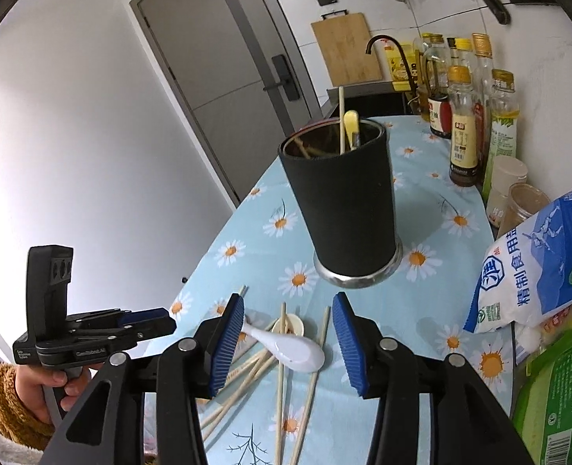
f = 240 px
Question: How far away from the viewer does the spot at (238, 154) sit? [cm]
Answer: That's 161.4 cm.

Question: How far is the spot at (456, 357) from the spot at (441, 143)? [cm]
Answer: 53.9 cm

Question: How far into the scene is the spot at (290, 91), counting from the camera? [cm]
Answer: Roughly 115.0 cm from the viewpoint.

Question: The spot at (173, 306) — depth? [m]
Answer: Estimated at 0.350 m.

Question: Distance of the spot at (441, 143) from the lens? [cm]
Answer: Maybe 43.8 cm.

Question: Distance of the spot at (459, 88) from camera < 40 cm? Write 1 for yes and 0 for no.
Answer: 1

